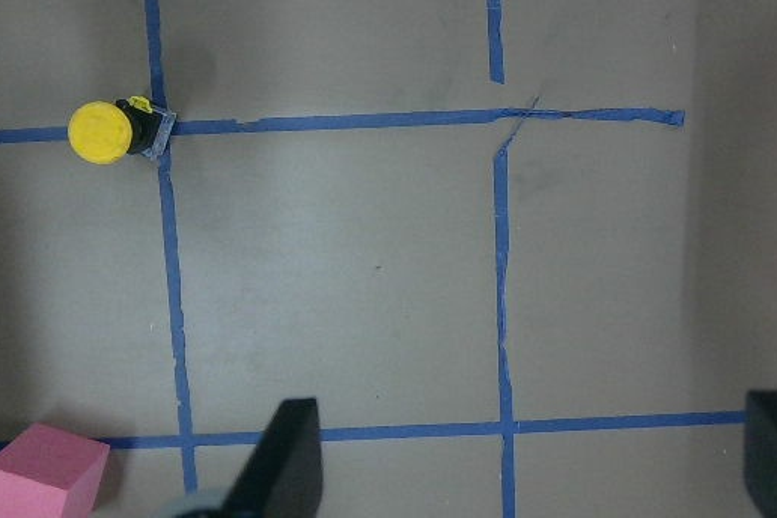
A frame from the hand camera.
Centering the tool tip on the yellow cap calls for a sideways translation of 244 millimetres to the left.
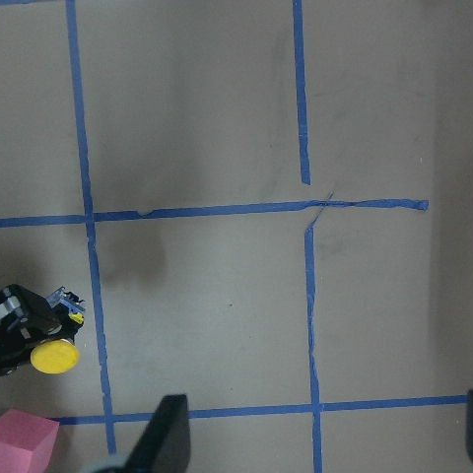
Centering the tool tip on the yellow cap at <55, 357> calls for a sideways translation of 217 millimetres to the left.
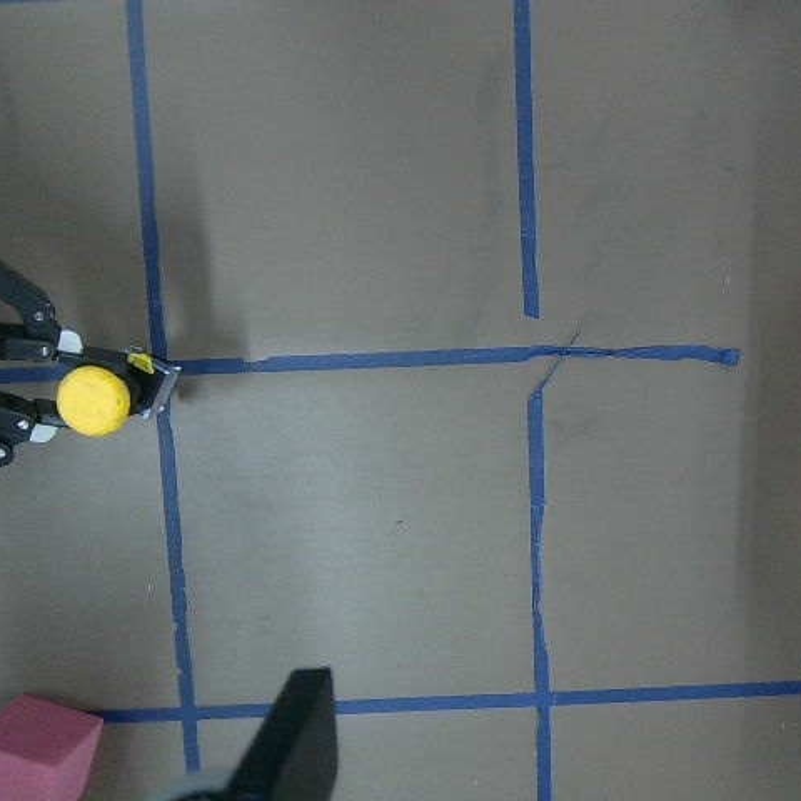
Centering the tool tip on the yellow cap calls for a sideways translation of 236 millimetres to the left.
